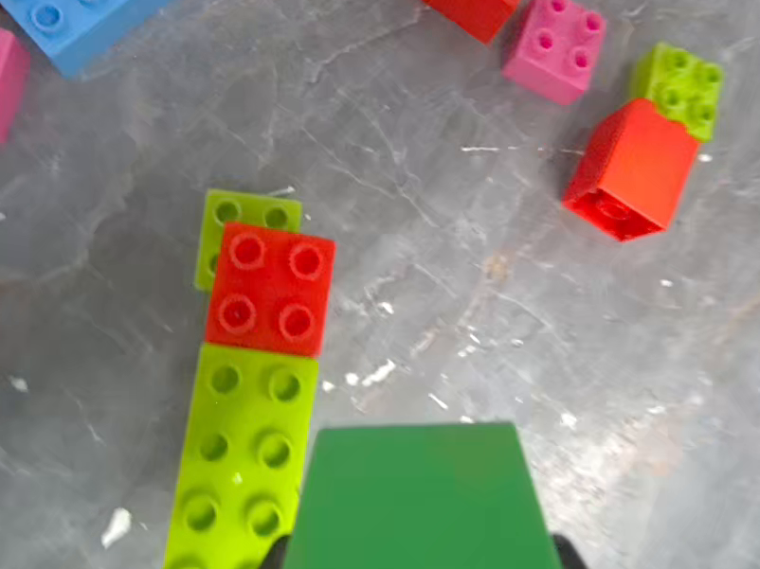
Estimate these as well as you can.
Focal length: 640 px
### If someone at the camera is told to take the rightmost of the two, which do they pick, the dark green brick @ <414, 504> or the red square brick @ <270, 288>?
A: the red square brick B: the dark green brick
B

### If this photo were printed on thin paper and viewed through the back against a light, would the dark green brick @ <414, 504> appear to the left or right of the long lime brick @ <237, 485>?
A: left B: right
A

### In the camera view, does sliding the lime square brick @ <683, 87> away from the red square brick @ <270, 288> mean moving it left or right?
A: left B: right
B

### In the camera image, which way does the gripper travel when it goes straight from the lime square brick @ <683, 87> over to the long lime brick @ <237, 485>: left or right?
A: right B: left
B

